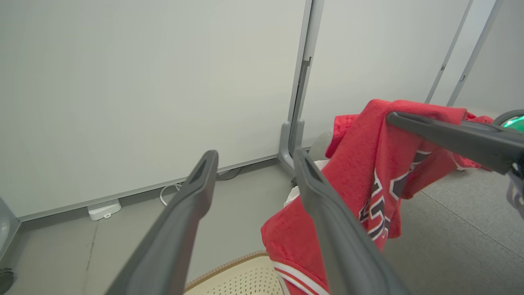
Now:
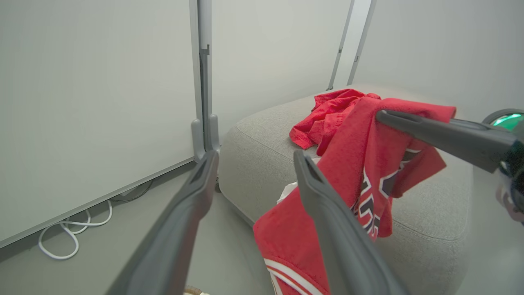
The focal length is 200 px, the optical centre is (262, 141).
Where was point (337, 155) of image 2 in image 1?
moved
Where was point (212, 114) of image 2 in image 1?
[300, 119]
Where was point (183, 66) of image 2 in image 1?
[287, 74]
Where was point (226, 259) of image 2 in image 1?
hidden
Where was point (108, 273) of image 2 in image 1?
[205, 231]
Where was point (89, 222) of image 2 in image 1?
hidden
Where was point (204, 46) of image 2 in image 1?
[307, 58]
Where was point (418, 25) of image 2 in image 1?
out of view
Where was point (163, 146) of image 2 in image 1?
[257, 140]
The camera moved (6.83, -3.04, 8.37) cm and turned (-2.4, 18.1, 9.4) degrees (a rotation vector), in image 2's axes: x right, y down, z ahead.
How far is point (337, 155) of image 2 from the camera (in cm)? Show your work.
In image 1: it moved, so can't triangulate
Depth ≈ 17.5 cm
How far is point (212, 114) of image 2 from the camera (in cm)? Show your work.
In image 1: (300, 119)
Lens distortion: small
Corrected for the turn = (300, 119) rotated by (2.4, -18.1, -9.4) degrees = (232, 110)
Parallax in x = 232 - 212 = 20 px
Pixels from centre = 232 - 262 = -30 px
Depth = (focal length * move right - pixels from centre * move ahead) / parallax = (200 * 6.83 - (-30) * 8.37) / 20 = (1366 - (-251.1)) / 20 = 1617.1 / 20 = 80.9 cm
